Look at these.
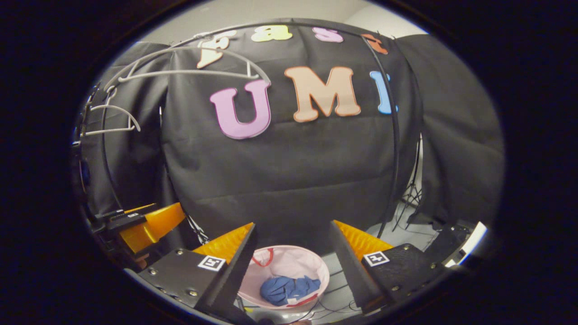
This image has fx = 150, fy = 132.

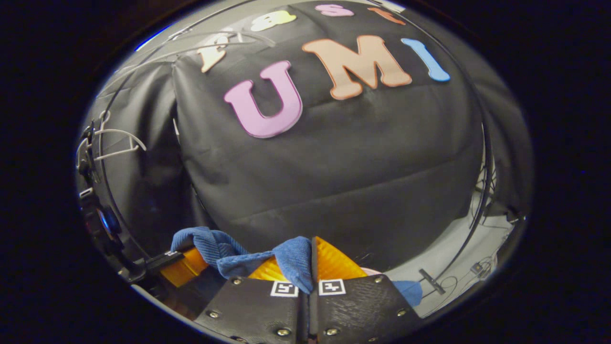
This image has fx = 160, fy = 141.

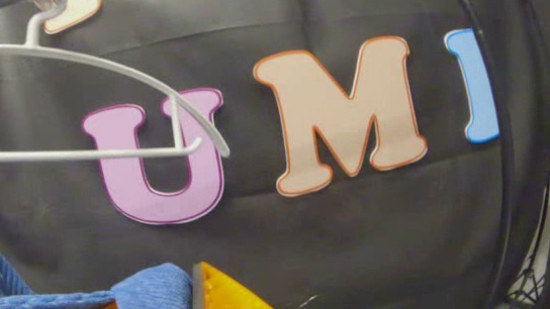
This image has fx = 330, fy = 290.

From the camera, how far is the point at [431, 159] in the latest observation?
70.1 cm
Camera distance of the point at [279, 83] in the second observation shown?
46.0 cm
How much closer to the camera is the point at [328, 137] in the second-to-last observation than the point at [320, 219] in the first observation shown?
27.6 cm
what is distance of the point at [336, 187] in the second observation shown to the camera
54.9 cm
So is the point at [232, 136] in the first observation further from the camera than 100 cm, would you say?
no
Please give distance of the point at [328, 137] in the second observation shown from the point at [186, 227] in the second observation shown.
75.4 cm
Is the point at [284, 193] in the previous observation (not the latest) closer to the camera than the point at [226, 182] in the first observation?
yes
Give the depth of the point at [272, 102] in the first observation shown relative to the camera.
60.6 cm
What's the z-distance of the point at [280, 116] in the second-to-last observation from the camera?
51.5 cm
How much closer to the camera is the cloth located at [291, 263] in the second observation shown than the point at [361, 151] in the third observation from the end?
60.3 cm
